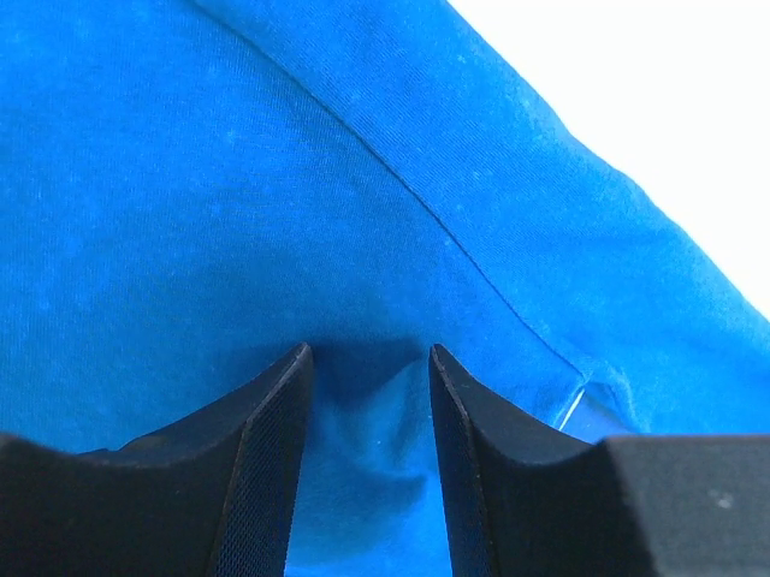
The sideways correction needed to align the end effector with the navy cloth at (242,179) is 3.4 centimeters left.
